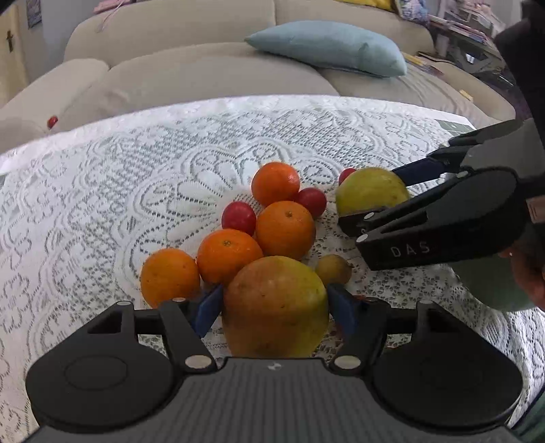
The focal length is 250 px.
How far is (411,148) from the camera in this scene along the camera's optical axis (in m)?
0.345

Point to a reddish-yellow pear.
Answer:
[274, 306]

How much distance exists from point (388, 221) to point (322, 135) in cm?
24.4

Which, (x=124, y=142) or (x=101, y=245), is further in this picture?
(x=124, y=142)

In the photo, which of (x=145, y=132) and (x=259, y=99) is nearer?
(x=145, y=132)

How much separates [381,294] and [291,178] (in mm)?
123

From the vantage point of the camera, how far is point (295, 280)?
118 mm

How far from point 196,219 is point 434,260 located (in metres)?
0.194

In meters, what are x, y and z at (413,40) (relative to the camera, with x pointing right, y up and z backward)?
(0.789, 1.055, -0.980)

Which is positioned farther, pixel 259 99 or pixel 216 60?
pixel 216 60

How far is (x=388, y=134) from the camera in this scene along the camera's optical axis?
365mm

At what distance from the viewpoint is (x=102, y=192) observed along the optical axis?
24.4 cm

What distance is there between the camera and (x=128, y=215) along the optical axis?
224mm

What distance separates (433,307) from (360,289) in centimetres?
11.1

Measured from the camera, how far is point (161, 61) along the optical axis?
59.6cm

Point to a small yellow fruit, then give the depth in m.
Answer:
[333,270], 0.177 m

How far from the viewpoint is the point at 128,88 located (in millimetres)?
460

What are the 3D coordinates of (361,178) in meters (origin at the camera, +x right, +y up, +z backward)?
(0.066, 0.037, -0.183)

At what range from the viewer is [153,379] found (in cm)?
5.0
